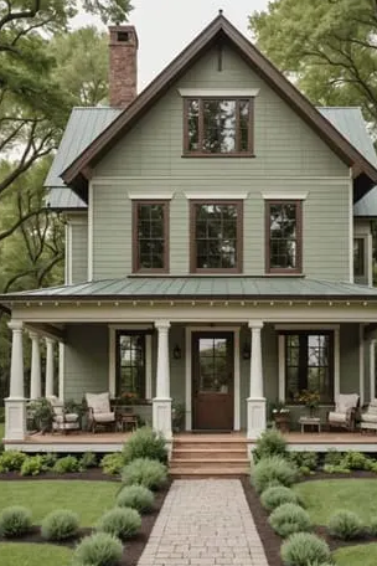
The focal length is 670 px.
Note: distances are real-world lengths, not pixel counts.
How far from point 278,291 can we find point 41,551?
877 centimetres

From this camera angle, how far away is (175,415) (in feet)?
51.7

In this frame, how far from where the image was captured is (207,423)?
16478mm

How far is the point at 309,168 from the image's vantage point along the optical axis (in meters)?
17.0

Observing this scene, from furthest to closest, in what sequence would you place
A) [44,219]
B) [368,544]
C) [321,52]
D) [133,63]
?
1. [44,219]
2. [321,52]
3. [133,63]
4. [368,544]

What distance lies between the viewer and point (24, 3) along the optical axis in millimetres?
18237

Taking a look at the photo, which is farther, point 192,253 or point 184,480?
point 192,253

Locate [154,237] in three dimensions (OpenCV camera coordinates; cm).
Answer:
(-87, -115, 1707)

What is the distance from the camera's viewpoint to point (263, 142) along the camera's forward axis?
17070 mm

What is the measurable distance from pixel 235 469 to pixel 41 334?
19.6 ft

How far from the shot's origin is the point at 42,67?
18110 mm

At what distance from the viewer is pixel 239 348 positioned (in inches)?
656

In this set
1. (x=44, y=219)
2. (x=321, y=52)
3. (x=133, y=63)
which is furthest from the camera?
(x=44, y=219)

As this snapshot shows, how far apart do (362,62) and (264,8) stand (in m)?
4.65

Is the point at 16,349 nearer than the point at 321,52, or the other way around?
the point at 16,349

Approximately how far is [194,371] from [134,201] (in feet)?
14.9

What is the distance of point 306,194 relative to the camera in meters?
17.0

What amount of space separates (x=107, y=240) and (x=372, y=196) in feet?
25.6

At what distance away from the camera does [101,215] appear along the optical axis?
17.1 metres

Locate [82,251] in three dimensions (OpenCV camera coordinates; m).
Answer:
(-2.90, -0.87, 18.40)

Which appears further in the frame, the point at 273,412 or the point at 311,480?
the point at 273,412

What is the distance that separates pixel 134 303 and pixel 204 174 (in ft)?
14.3

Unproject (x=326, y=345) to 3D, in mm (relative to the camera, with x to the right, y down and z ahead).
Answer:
(3480, 1576, 16721)
